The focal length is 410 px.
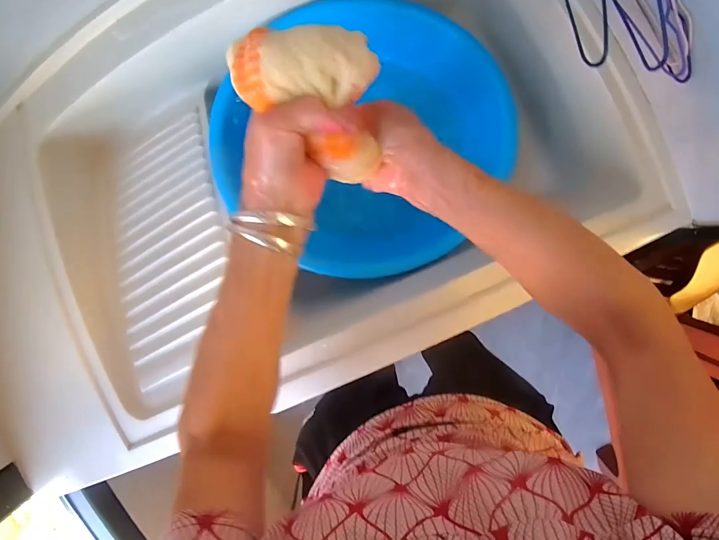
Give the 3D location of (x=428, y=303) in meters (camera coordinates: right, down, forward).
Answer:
(0.069, 0.033, 0.412)

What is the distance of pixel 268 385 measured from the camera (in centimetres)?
28.9

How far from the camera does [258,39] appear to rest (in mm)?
248

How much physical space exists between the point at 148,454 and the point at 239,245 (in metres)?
0.33

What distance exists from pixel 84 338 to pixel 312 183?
1.180 feet

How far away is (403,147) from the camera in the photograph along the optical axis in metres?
0.31

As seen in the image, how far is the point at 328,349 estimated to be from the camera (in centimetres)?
41.4

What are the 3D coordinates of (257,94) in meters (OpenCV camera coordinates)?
(-0.069, -0.117, 0.250)

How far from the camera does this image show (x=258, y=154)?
0.868 feet

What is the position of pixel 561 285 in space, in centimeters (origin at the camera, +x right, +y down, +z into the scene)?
(13.8, 0.8, 25.9)

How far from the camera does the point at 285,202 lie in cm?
27.7

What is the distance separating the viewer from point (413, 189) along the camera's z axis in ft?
1.05

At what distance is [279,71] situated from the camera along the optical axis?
24.4cm

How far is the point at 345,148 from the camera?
289 millimetres

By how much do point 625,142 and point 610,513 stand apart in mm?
418
